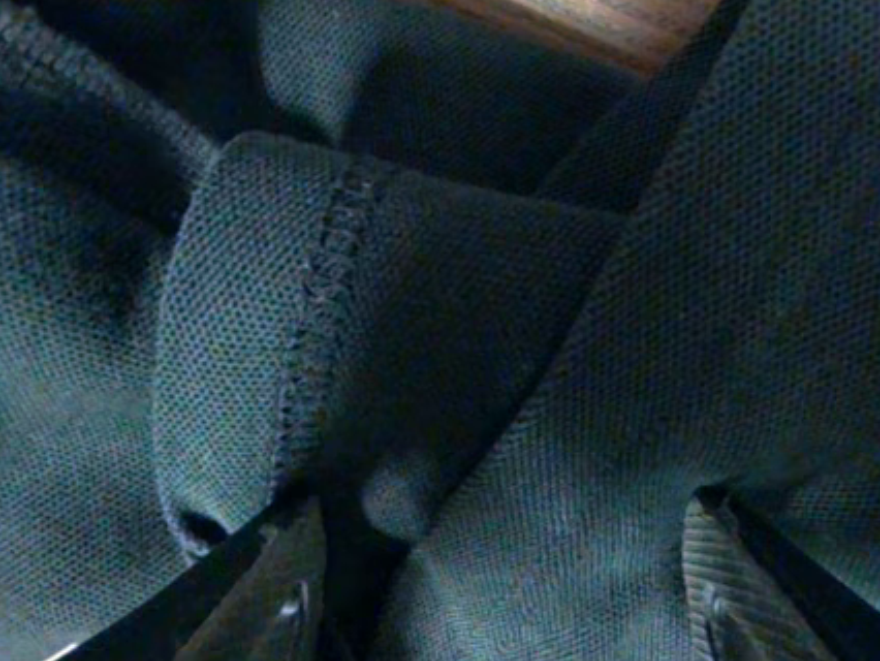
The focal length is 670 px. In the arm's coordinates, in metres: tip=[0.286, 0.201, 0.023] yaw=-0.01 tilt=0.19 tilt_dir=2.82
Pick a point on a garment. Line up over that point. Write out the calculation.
Garment: at (315, 240)
Where the gripper would land: (499, 535)
Error right in the image ≈ -0.025 m
Error up in the image ≈ 0.042 m
Image right, in the arm's axes = (cos(yaw), sin(yaw)) = (cos(-0.01), sin(-0.01)) = (1.000, -0.010)
Image up, in the arm's axes = (-sin(yaw), cos(yaw)) = (0.010, 1.000)
Move = error right × image right + error up × image up = -0.025 × (1.000, -0.010) + 0.042 × (0.010, 1.000) = (-0.025, 0.042) m
Goal = tip + move = (0.286, 0.201) + (-0.025, 0.042) = (0.261, 0.243) m
Length of the move = √((-0.025)² + 0.042²) = 0.049 m
Lined up before moving (within 0.02 m)? 0.049 ≥ 0.02, so no
